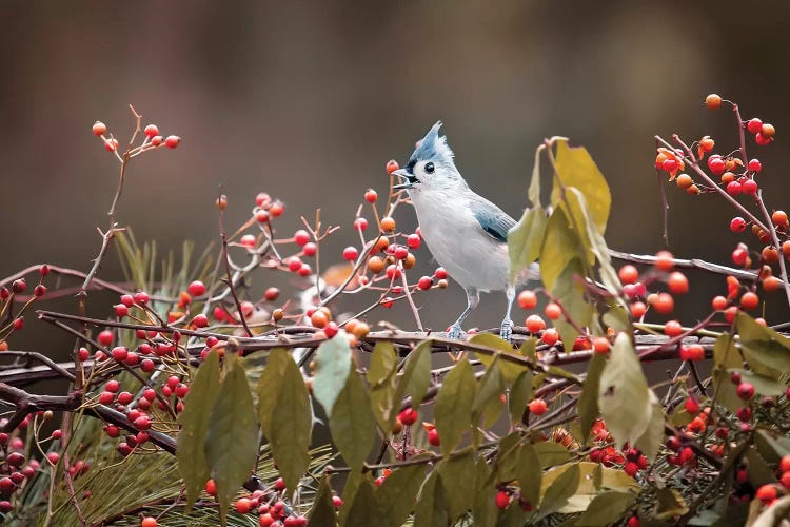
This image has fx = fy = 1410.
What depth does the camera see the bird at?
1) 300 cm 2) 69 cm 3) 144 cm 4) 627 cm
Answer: 2)
